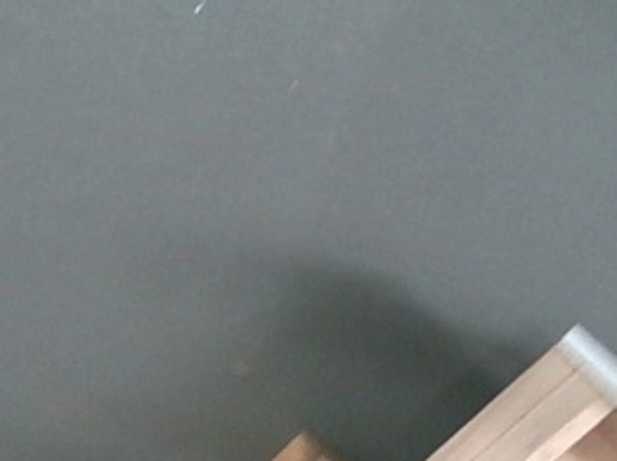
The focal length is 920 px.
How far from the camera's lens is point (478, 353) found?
54.7 cm

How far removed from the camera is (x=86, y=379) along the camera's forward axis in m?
0.544

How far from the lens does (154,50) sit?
1.657 ft

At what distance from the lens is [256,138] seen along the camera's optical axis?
1.695 ft

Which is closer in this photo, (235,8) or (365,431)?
(235,8)

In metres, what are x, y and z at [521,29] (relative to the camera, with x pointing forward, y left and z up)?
(0.508, -0.109, 0.103)

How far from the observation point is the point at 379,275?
1.755 ft

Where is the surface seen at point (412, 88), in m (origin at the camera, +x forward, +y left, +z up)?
(0.513, -0.054, 0.074)

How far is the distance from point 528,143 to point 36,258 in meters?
0.284

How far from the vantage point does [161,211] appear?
523 mm

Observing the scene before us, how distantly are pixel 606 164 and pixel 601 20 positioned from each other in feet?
0.247

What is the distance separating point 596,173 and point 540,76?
0.205 ft

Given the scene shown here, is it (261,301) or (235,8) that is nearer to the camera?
(235,8)

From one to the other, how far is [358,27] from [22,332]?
0.852ft

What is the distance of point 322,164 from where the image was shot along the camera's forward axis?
0.521 m

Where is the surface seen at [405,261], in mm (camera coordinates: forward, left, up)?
(534, -54, -19)

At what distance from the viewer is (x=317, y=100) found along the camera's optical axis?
20.21 inches

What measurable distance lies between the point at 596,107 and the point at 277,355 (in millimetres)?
222

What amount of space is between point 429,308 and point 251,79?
0.540ft

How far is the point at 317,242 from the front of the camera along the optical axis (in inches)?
20.85
